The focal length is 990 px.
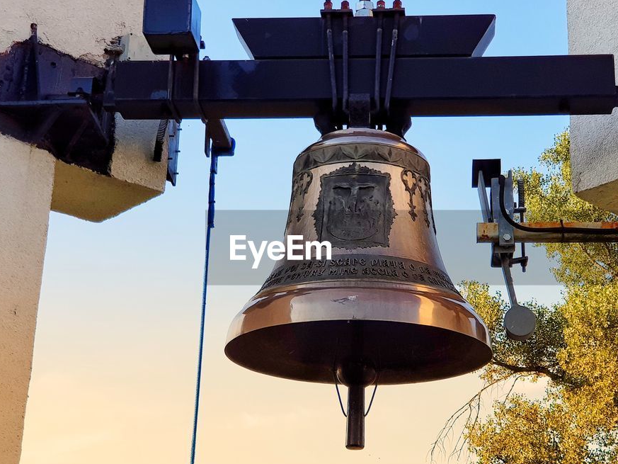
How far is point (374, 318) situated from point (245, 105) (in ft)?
3.31

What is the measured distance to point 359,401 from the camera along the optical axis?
2.87 meters

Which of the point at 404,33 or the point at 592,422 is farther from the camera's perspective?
the point at 592,422

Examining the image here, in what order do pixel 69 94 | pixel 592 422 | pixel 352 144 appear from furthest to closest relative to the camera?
1. pixel 592 422
2. pixel 69 94
3. pixel 352 144

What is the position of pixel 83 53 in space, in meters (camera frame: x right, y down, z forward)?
(-0.85, -0.67, 3.79)

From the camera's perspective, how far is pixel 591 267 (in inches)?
383

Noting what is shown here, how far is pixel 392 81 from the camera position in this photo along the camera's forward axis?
3079 mm

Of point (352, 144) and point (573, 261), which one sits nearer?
point (352, 144)

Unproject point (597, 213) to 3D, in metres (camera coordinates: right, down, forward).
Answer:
(2.78, -0.18, 9.50)

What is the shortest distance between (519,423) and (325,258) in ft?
21.5

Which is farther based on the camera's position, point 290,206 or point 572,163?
point 572,163

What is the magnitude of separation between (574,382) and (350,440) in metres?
6.89

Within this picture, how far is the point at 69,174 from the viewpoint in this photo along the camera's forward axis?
3.76 metres

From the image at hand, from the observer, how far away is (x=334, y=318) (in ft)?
8.40

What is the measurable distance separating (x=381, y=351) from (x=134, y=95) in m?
1.15

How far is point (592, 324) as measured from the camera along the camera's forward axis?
8.58 meters

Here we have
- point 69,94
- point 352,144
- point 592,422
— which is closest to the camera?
point 352,144

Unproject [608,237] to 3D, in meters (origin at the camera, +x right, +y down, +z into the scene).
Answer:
(0.93, 0.02, 3.07)

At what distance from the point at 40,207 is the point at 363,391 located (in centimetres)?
137

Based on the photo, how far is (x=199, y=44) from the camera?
325cm

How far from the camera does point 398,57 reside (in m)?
3.16

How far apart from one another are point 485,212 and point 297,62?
771 mm

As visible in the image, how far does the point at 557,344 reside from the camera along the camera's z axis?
9.58 metres
